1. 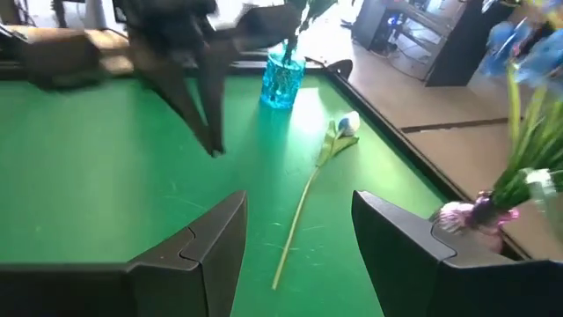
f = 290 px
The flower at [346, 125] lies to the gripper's right.
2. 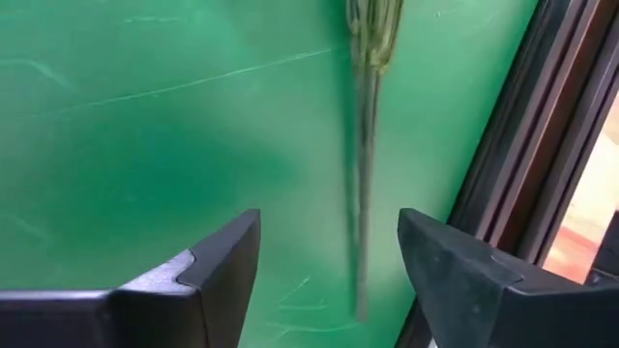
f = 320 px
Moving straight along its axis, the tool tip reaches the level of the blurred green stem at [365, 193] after 5 centimetres.
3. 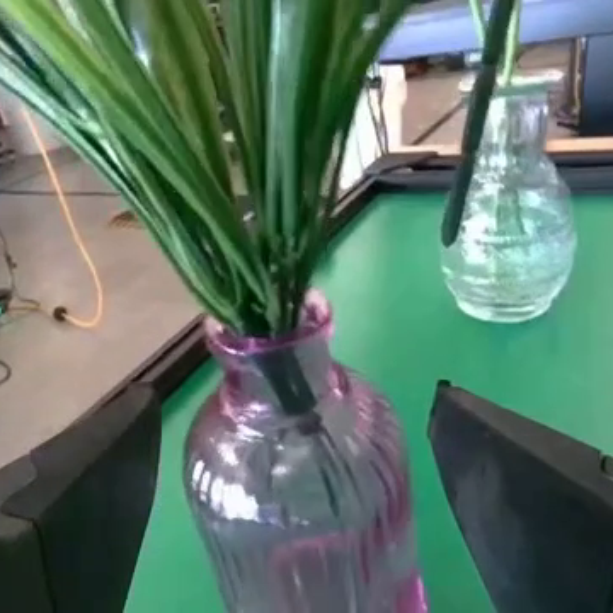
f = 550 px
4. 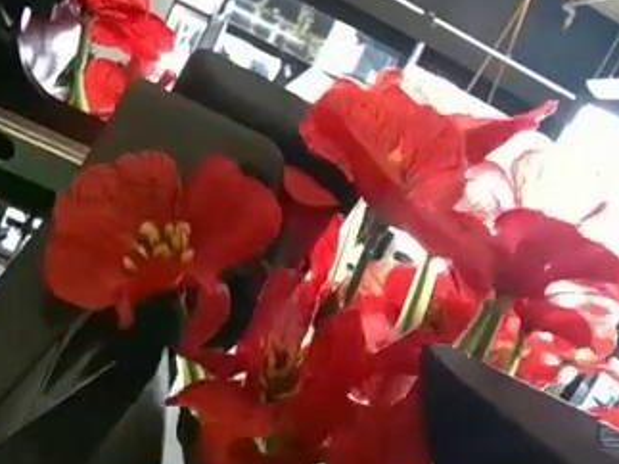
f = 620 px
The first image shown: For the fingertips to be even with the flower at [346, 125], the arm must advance 38 centimetres.
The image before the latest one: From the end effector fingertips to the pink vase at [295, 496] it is 3 centimetres.
